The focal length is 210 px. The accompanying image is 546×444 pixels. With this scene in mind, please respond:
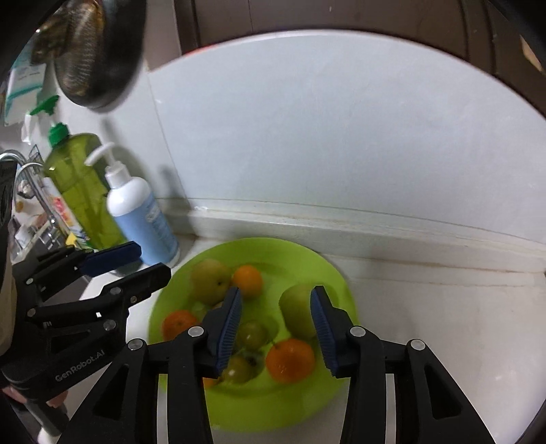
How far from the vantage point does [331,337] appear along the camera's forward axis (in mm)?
77

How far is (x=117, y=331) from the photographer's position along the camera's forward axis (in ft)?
0.232

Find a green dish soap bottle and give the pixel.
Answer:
(80, 184)

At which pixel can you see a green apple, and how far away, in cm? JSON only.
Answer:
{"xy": [298, 309], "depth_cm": 16.6}

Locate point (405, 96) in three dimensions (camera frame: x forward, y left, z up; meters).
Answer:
(0.125, -0.111, 0.119)

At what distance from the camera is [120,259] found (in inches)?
5.40

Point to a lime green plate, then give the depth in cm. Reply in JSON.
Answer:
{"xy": [273, 406], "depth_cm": 13.3}

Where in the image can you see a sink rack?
(31, 219)

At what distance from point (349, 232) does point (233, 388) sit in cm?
20.6

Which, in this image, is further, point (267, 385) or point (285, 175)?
point (285, 175)

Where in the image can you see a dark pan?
(99, 54)

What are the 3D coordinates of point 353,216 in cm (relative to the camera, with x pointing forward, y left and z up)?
(23.0, -8.9, 2.1)

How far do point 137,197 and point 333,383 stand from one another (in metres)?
0.266

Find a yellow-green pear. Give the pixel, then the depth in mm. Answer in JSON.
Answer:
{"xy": [210, 280], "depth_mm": 197}

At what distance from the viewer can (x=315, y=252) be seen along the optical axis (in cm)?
26.7

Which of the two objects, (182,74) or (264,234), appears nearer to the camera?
(182,74)

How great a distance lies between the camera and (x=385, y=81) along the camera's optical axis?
123mm

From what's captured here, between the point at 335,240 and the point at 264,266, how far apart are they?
0.090 metres

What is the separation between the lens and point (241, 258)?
0.842ft

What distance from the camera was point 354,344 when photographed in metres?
0.070

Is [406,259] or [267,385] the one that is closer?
[267,385]

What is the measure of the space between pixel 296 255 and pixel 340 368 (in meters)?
0.183

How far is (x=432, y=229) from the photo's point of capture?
0.204m
